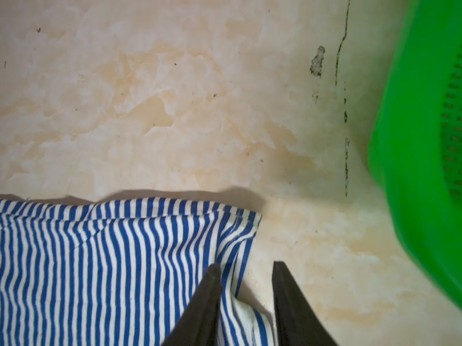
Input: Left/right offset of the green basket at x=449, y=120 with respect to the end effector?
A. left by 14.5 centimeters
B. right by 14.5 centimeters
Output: B. right by 14.5 centimeters
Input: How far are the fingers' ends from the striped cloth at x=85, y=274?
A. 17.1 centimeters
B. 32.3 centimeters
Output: A. 17.1 centimeters
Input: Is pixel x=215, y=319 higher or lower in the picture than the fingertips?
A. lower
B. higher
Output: A. lower
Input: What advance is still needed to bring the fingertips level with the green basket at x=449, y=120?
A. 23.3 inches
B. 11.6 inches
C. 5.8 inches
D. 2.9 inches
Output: D. 2.9 inches
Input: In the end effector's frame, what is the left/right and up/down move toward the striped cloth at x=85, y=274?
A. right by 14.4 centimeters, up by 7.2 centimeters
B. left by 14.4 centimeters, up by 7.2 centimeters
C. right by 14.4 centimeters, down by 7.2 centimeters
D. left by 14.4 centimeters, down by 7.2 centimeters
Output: D. left by 14.4 centimeters, down by 7.2 centimeters
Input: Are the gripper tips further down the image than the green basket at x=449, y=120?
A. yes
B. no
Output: A. yes
